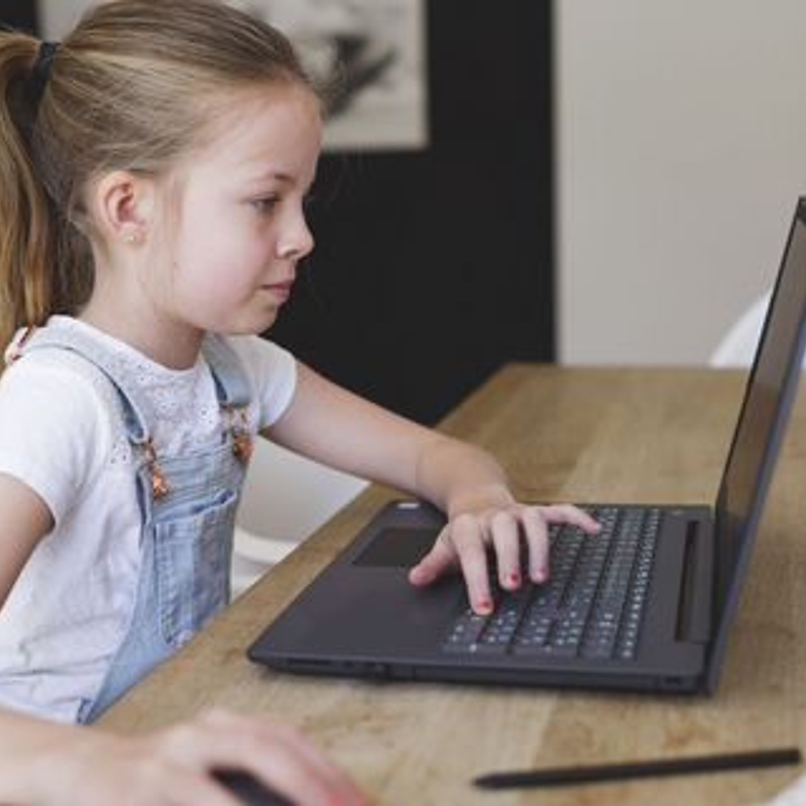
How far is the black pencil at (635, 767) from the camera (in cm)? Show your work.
Edge pixels: (471, 783), (802, 756)
True size across the view ≈ 16.6 cm
Size in the image = √((802 − 471)² + (783 − 756)²) = 332 px
Focal length ≈ 1440 px
Depth = focal length × true size ÷ size in the image = 1440 × 16.6 ÷ 332 = 72.0 cm
